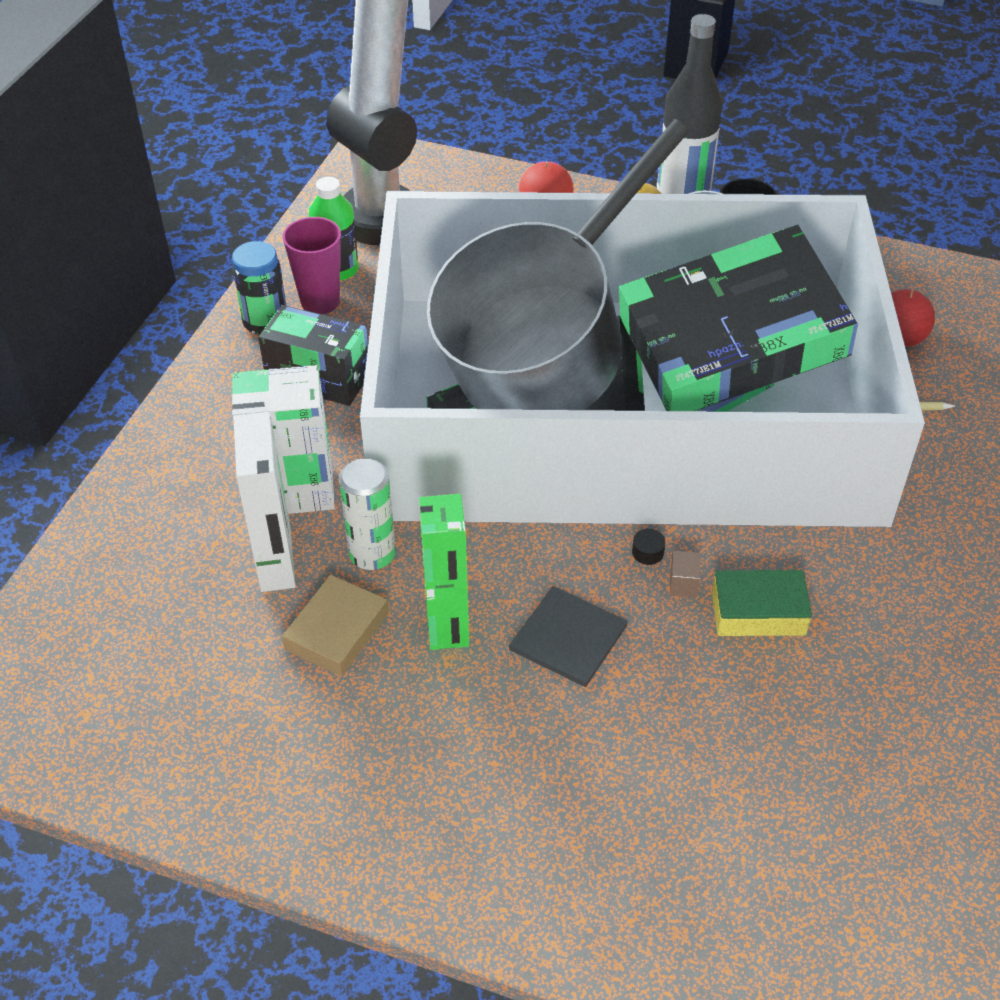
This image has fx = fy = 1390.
Grasp planning: width of the box at pixel (335, 625)? (in metres)
=> 0.08 meters
Would a 0.05 meters slot accommodate the sponge at pixel (761, 603) widthwise?
=> no
Length of the sponge at pixel (761, 603) (longest side)? (in metres)
=> 0.10 meters
Please report the distance between the lens and the box at pixel (335, 625). (in metres)
=> 1.48 meters
